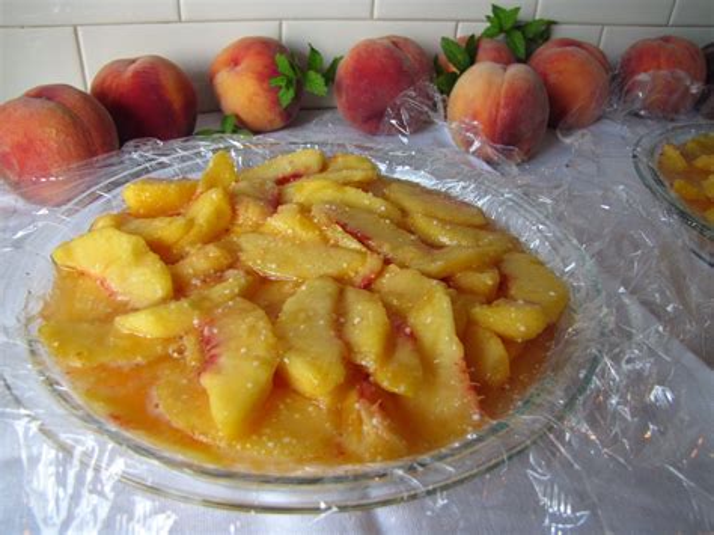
### When you look at this photo, can you tell me which of the two, the red and yellow peach at column 146, row 98 or the peach slice at column 437, row 356, is positioned farther away from the camera that took it? Format: JSON
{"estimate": "red and yellow peach"}

### From this photo, how wide is the red and yellow peach at column 146, row 98? In centimeters, please. Format: JSON
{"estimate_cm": 6.5}

